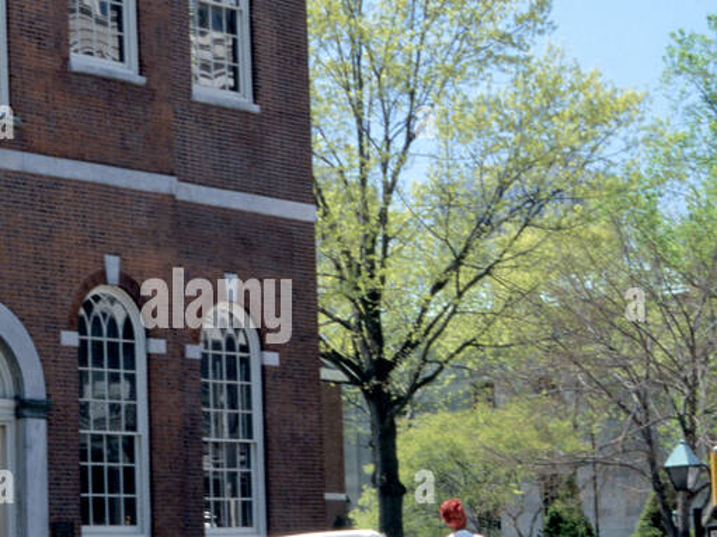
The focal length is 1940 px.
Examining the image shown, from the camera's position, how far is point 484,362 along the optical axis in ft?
127

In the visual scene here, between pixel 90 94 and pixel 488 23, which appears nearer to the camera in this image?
pixel 90 94

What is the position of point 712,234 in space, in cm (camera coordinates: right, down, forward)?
(738, -69, 4134)

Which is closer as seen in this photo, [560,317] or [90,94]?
[90,94]

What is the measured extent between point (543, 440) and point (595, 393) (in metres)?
6.29

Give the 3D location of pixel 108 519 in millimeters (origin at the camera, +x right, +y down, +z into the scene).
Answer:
(-3107, 3126, 23875)

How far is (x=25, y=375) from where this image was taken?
22.6 meters

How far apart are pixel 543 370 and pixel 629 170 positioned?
532cm

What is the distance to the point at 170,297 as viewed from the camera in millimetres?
24843

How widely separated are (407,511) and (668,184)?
53.8 ft

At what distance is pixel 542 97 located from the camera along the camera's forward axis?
38157mm

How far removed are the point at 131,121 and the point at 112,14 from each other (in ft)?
4.76

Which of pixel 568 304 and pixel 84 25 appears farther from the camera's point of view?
pixel 568 304

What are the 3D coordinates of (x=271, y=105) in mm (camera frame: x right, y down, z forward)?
(-1227, -2282, 27332)

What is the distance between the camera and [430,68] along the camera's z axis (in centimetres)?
3800

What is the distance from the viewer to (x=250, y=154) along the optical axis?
26.9 metres

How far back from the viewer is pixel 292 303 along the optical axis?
27143mm

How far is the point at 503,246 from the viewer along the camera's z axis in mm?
37568

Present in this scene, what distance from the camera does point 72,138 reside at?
23.7 meters

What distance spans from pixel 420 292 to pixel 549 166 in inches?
137

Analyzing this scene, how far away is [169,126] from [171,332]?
2.67 m
